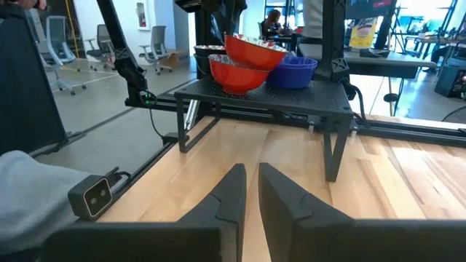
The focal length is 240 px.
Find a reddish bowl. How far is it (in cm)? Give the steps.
Pixel: (240, 79)
Opposite edges: (210, 68), (259, 85)
Size in the image = sqrt((259 - 210)**2 + (85 - 68)**2) = 52 px
Real size ~ 9.3 cm
Depth = focal length * real size / size in the image = 240 * 9.3 / 52 = 42.9 cm
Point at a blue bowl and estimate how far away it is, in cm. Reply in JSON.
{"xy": [292, 76], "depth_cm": 47.1}
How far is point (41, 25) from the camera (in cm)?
324.3
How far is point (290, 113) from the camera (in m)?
0.69
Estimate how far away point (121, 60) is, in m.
0.68
